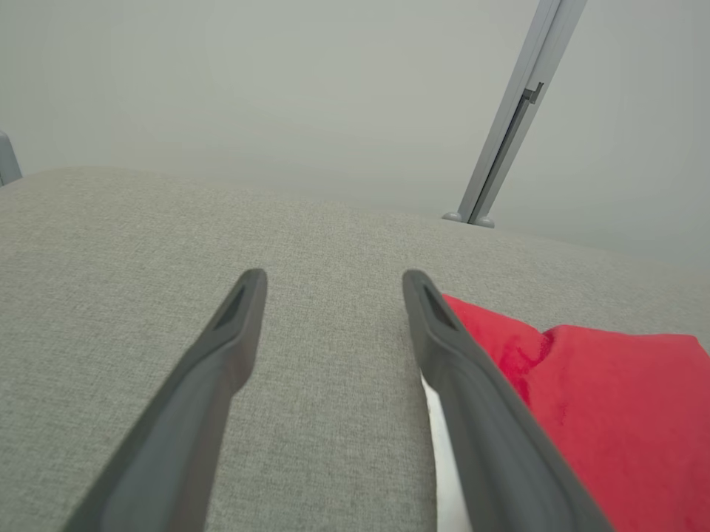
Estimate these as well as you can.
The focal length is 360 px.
What is the depth value of the spot at column 341, row 206? Report lengths in centimeters. Answer in JSON.
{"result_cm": 44.3}
Range to the spot at column 582, row 108? Report lengths in centimeters. Answer in JSON.
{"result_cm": 61.6}
How far do you reckon the spot at column 582, row 108 is from the spot at column 390, row 267? Report lengths in centimeters. Answer in JSON.
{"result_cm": 53.5}
depth from camera for the spot at column 390, row 267
Report lengths in centimeters. Answer in JSON.
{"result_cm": 33.0}
Can you estimate how far the spot at column 440, row 91 is from the spot at column 173, row 311? Report lengths in centimeters. Answer in JSON.
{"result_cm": 55.9}
Along the optical axis, what's the offset from the spot at column 173, row 311 to the spot at column 440, row 91? Report lengths in centimeters. Answer in JSON.
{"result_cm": 36.2}
What distance separates the spot at column 145, row 272 from the camera? Report lengths in centimeters. Answer in JSON.
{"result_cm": 27.2}
